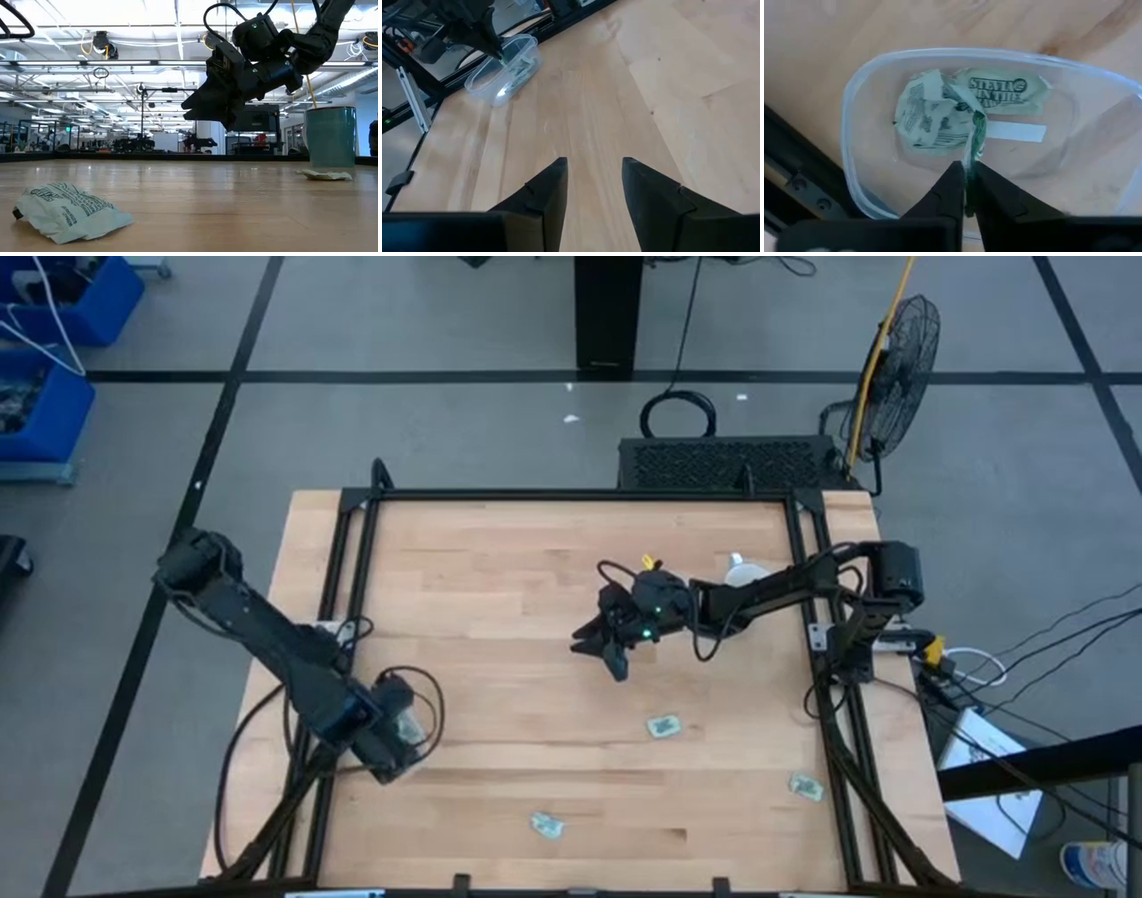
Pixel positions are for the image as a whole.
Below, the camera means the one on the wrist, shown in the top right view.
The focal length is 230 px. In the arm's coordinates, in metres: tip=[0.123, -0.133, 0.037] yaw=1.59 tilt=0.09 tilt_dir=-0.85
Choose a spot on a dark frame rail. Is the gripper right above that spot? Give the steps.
Dark frame rail: pixel (766, 174)
Spot straight below the gripper: (964, 139)
Gap right in the picture ≈ -0.152 m
Gap up in the picture ≈ -0.040 m
Picture right, in the arm's axes = (cos(yaw), sin(yaw)) = (cos(1.59), sin(1.59)) = (-0.019, 1.000)
Picture up, in the arm's axes = (-sin(yaw), cos(yaw)) = (-1.000, -0.019)
Move = gap right × picture right + gap up × picture up = -0.152 × (-0.019, 1.000) + (-0.040) × (-1.000, -0.019) = (0.043, -0.151) m
Target = tip + move = (0.123, -0.133) + (0.043, -0.151) = (0.166, -0.284) m
Distance to move = √(0.043² + (-0.151)²) = 0.157 m
Lined up (within 0.02 m)? 0.157 ≥ 0.02, so no
